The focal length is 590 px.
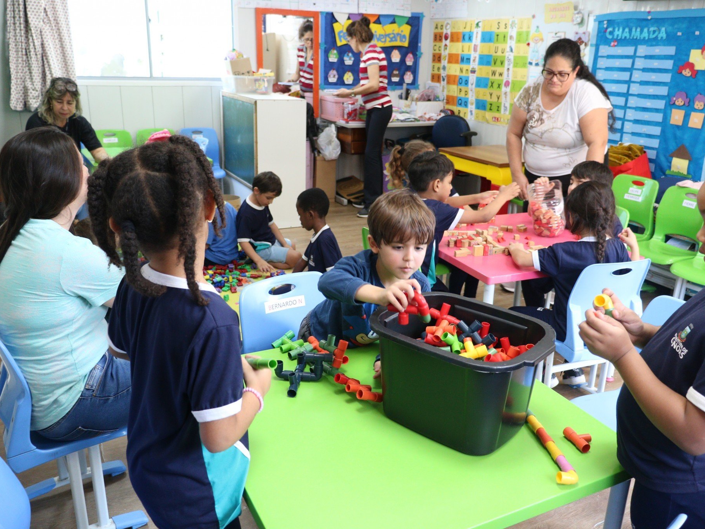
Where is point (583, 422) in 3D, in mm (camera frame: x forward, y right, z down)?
(1236, 489, 334)

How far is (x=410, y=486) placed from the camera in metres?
1.03

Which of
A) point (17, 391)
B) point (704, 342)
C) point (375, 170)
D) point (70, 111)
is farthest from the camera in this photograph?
point (375, 170)

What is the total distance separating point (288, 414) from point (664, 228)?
304 centimetres

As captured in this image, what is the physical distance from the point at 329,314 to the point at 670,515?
0.89 metres

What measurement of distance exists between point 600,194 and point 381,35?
4.62m

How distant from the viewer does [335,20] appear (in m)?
6.07

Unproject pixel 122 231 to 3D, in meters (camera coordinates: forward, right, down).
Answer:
(0.95, -0.37, -0.05)

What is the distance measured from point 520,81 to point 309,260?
3.46m

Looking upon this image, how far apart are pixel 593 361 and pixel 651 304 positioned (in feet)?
2.06

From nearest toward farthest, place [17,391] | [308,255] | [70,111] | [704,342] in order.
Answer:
[704,342] → [17,391] → [308,255] → [70,111]

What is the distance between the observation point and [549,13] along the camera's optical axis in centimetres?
496

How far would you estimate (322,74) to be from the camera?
623cm

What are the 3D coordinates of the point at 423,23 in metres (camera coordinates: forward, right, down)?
(6.48, 0.79, -2.66)

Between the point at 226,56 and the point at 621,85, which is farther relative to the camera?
the point at 226,56

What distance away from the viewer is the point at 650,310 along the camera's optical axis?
5.67 ft

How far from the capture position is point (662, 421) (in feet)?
3.13

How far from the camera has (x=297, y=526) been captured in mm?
943

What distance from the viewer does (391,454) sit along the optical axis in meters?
1.11

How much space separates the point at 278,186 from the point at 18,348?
2.02 metres

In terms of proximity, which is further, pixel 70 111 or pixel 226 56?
pixel 226 56

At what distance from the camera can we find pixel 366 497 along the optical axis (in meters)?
1.00
